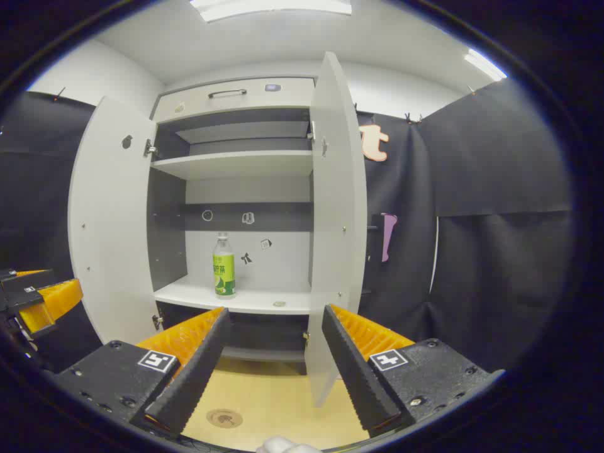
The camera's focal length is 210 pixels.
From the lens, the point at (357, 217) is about 23 cm away.
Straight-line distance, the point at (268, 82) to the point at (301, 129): 24 cm.
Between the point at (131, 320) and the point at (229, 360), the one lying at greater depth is the point at (229, 360).
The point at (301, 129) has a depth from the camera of 65 cm.
